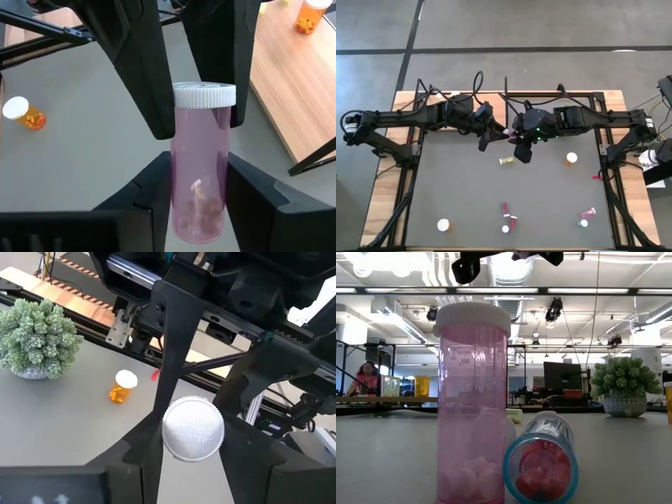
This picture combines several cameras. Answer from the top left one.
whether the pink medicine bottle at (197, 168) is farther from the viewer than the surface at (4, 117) No
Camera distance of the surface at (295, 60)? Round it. Estimated at 40 centimetres.
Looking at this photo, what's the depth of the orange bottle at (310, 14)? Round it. Its depth is about 39 centimetres.
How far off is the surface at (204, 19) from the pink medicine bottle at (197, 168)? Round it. ~7 centimetres
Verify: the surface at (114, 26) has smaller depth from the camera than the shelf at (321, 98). Yes
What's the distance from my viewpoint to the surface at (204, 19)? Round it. I'd estimate 11 centimetres.
